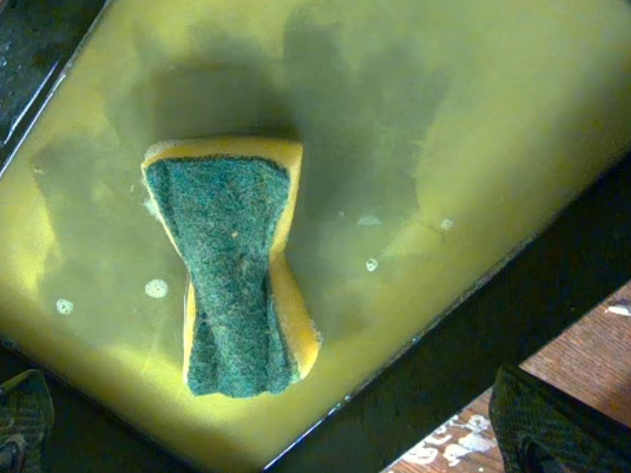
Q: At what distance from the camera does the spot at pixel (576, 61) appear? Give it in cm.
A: About 16.0 cm from the camera.
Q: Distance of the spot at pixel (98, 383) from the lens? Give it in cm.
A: Estimated at 19.6 cm.
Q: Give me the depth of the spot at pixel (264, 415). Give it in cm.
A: Somewhere near 20.5 cm.
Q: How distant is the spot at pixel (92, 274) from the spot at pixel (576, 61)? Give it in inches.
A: Estimated: 7.7 in.
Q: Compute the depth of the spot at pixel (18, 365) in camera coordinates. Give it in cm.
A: Approximately 18.4 cm.
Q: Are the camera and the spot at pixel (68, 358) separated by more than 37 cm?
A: No.
